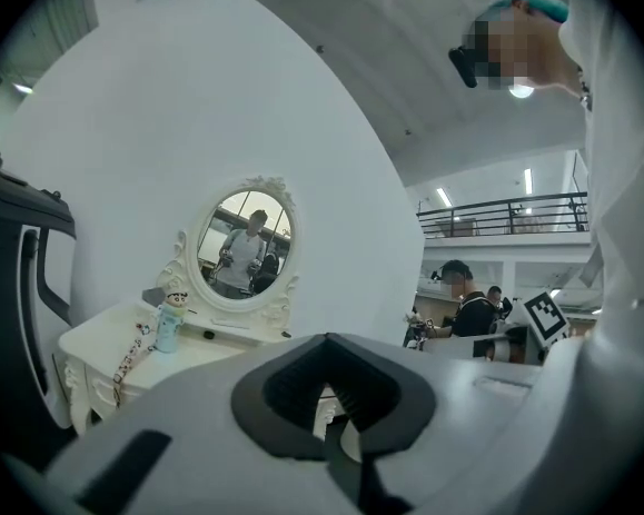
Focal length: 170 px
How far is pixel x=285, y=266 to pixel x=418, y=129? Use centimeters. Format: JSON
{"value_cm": 489.5}

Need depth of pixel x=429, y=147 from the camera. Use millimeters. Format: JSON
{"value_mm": 3538}

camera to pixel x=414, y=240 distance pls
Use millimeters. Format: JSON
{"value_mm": 1659}

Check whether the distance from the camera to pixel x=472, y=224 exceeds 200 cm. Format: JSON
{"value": true}

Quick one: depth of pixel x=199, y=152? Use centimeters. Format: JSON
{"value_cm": 62.4}

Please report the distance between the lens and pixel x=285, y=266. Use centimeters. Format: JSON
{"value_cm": 89.7}

